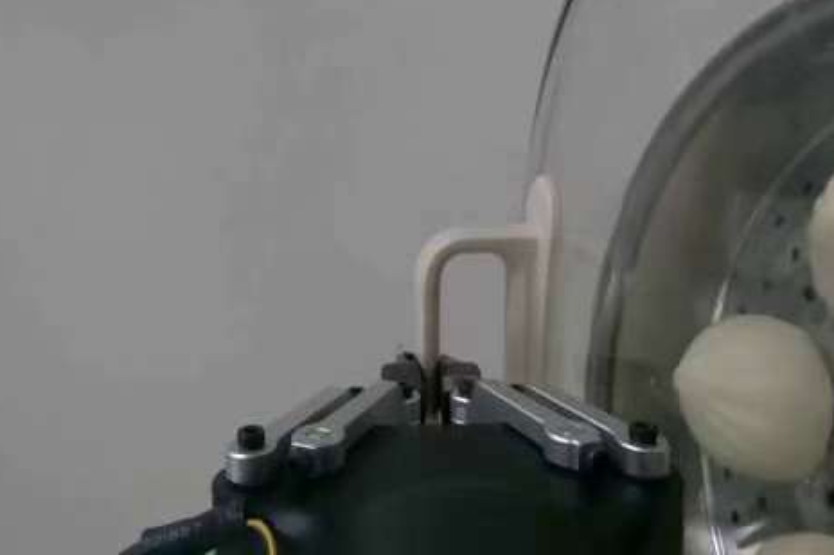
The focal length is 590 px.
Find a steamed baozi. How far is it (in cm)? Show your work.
Position in the image: (754, 381)
Edges: (754, 317), (754, 476)
Size in the image = 476 - 317 = 159 px
Physical size ≈ 7.2 cm
Distance = focal length · physical size / size in the image = 590 · 7.2 / 159 = 26.7 cm
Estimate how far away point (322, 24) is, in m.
0.497
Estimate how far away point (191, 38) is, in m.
0.492
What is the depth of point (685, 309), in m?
0.337
